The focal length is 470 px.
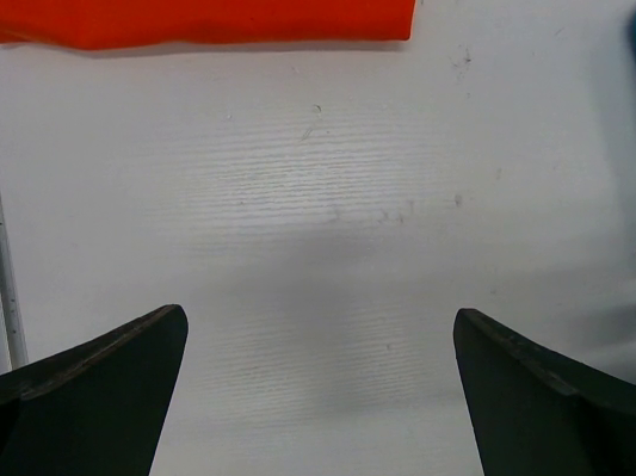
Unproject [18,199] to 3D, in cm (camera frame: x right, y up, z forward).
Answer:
(-17.9, 2.3, 28.5)

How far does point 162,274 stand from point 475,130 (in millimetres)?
212

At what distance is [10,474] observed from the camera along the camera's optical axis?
0.233ft

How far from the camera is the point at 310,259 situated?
289 mm

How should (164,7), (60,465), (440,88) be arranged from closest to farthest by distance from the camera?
1. (60,465)
2. (164,7)
3. (440,88)

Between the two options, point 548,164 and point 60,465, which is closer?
point 60,465

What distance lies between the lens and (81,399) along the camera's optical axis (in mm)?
90

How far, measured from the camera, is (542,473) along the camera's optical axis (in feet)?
0.272

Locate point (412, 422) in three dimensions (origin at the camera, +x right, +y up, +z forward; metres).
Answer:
(0.061, -0.120, 0.294)

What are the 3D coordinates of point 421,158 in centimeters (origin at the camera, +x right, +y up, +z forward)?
(6.4, 4.9, 28.7)

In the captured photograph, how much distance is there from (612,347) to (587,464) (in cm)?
27.5

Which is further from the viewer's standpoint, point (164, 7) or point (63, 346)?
point (63, 346)

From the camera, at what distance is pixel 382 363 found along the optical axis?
0.958 feet

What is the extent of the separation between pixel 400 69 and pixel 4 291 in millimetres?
279

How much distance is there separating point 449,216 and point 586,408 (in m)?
0.227

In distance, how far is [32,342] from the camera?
0.288 m

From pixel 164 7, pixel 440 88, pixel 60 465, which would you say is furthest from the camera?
pixel 440 88

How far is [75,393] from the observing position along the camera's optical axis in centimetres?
8.9

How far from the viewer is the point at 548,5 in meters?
0.285

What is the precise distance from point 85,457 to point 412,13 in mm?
257

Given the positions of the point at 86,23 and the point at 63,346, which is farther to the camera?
the point at 63,346

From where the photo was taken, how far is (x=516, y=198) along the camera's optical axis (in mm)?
289

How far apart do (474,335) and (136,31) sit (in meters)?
0.242
